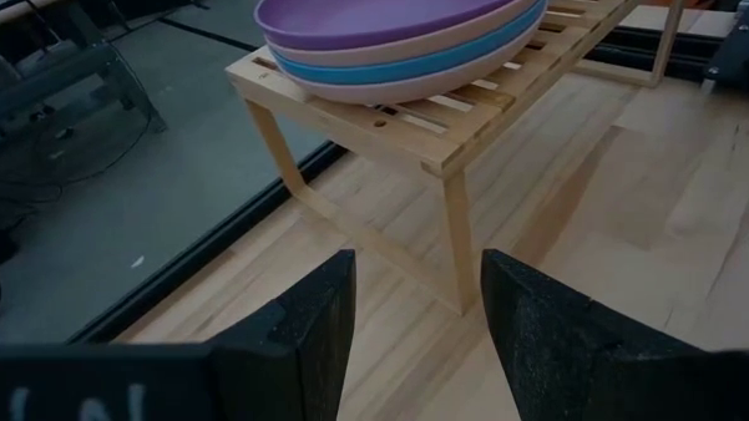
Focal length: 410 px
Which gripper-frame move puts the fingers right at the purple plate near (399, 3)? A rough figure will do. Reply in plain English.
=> Getting the fingertips onto the purple plate near (399, 3) requires moving 0 centimeters left, 10 centimeters up and 26 centimeters forward.
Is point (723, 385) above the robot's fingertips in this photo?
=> No.
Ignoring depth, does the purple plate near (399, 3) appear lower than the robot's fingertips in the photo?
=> No.
